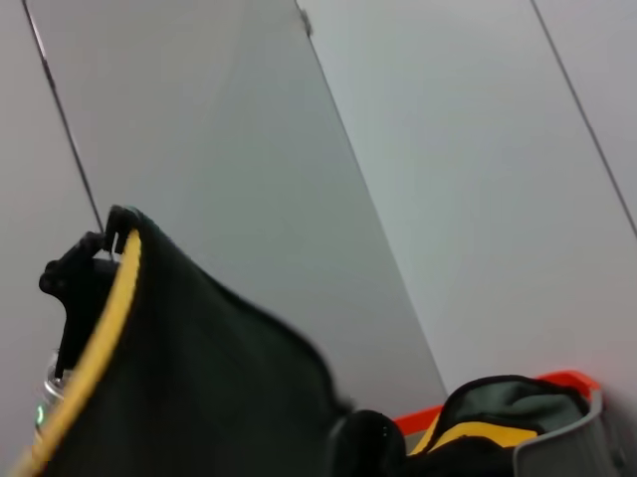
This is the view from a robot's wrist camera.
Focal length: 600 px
**Question:** Compute the norm of the vector from point (367, 18) to point (101, 203). Give it in cm. Roughly is fine.
**Answer:** 45 cm

**Question:** Checking: how far is point (370, 60) from my camera right now? Give it in cm. Roughly is fine.
**Answer:** Estimated at 87 cm.

**Question:** More than 100 cm between the camera and point (461, 285)?
**Answer:** no

**Question:** depth from camera for point (17, 217)
Give it in cm. Roughly is fine.
**Answer:** Its depth is about 79 cm.

**Question:** Are the camera and point (53, 222) separated by more than 60 cm?
**Answer:** yes

**Question:** How far is point (101, 203) from me, looking through this camera? Give it in cm. Roughly is fine.
**Answer:** It's 82 cm away.

**Question:** Give the depth of point (367, 18) relative to the camera. Give it in cm. Roughly is fine.
**Answer:** Maybe 85 cm.

